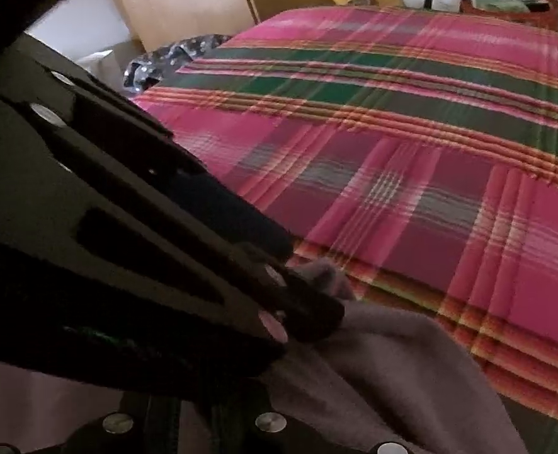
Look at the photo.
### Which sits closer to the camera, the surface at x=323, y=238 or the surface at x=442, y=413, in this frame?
The surface at x=442, y=413.

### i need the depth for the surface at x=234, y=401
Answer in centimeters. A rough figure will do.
Around 8 cm.

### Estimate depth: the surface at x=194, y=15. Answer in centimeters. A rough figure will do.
Around 109 cm.

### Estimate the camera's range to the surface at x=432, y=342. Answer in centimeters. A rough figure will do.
Around 13 cm.

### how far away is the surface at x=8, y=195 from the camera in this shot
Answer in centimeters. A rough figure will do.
Around 4 cm.

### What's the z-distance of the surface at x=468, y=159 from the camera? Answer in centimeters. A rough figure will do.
Around 22 cm.

